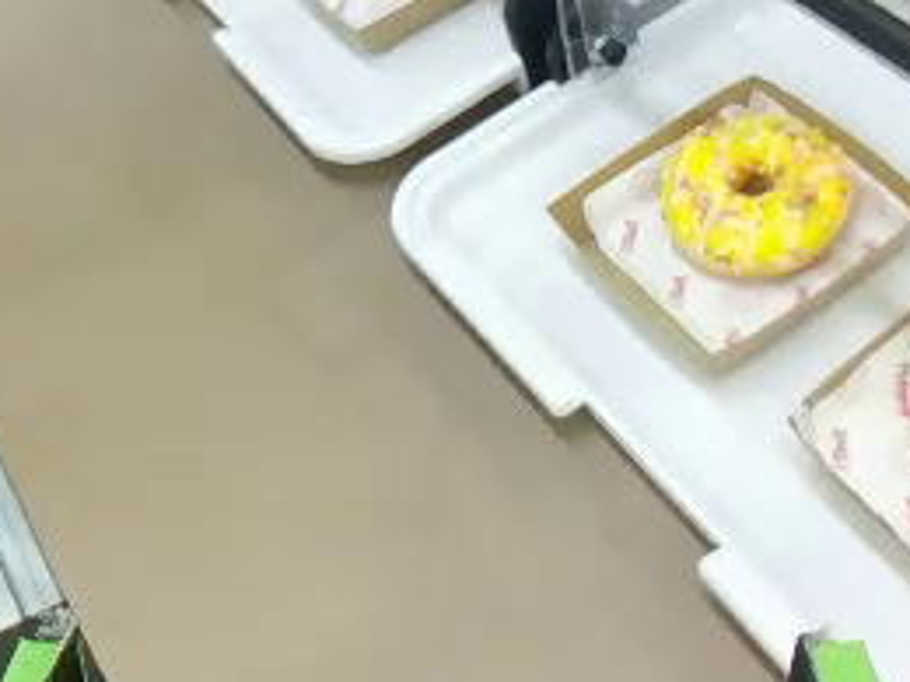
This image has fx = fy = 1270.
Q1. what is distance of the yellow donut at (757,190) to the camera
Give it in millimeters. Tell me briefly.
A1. The yellow donut at (757,190) appears at a camera distance of 604mm.

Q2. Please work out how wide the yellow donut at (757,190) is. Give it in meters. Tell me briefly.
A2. In reality, the yellow donut at (757,190) is 0.093m wide.

